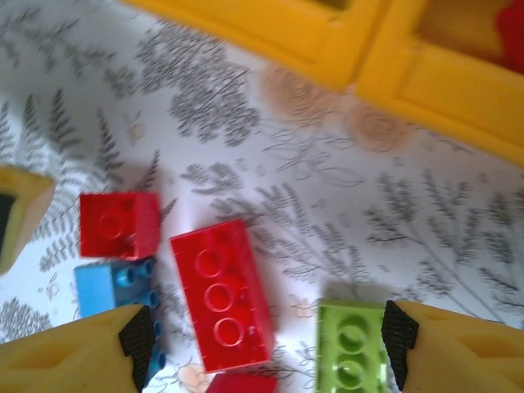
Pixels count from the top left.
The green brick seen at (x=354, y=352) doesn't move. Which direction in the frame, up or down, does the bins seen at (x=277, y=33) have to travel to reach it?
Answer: down
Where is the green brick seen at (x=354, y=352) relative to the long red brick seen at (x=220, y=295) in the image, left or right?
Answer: right
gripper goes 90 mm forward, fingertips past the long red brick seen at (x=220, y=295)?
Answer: yes
